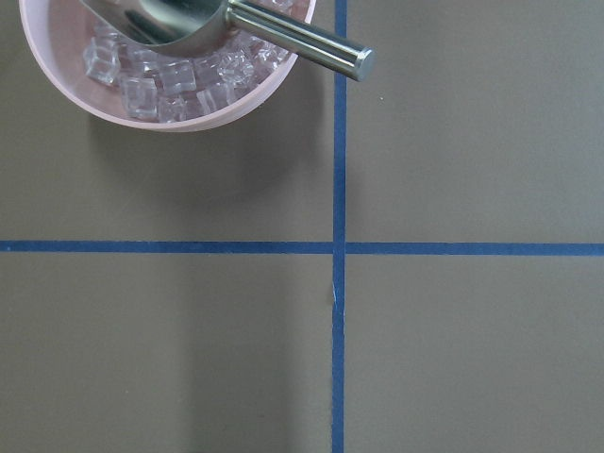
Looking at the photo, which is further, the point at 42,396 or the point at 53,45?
the point at 42,396

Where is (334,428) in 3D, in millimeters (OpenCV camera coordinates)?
(25, 165, 352)

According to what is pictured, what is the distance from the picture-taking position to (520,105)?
0.353m

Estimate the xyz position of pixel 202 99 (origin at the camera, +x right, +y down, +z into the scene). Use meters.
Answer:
(-0.073, -0.091, 0.317)

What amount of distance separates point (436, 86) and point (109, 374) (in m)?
0.362

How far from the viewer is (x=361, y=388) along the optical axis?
352mm

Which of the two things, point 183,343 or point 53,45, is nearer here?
point 53,45

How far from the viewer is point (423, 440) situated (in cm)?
34.7

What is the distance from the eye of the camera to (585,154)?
348 mm

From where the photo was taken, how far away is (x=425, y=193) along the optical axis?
0.355 meters

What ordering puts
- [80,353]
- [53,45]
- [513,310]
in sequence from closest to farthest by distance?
[53,45] → [513,310] → [80,353]

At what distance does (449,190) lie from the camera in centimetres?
35.4

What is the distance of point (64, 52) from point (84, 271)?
17.5 cm

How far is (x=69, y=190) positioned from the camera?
1.234 ft

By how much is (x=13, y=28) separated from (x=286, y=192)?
28.8cm

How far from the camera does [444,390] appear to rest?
348 millimetres

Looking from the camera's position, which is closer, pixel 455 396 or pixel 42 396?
pixel 455 396

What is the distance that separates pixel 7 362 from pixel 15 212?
0.425 feet

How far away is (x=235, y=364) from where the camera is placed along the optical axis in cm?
36.0

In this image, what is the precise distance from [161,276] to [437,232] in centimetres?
23.1

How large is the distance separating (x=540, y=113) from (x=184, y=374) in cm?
36.0

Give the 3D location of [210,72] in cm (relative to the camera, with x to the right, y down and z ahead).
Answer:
(-6.7, -11.1, 31.7)

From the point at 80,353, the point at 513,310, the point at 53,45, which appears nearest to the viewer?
the point at 53,45
